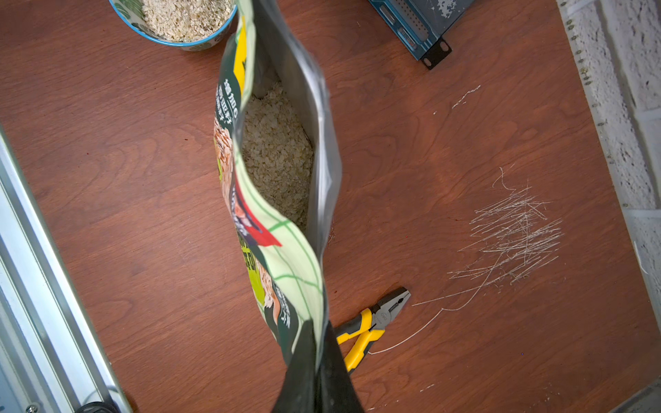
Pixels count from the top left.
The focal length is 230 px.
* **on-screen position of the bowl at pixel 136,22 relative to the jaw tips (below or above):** Above.
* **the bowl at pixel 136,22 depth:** 22 cm.
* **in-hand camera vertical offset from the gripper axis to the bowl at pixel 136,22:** Up: 13 cm.
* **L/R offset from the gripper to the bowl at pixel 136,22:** Left: 18 cm.
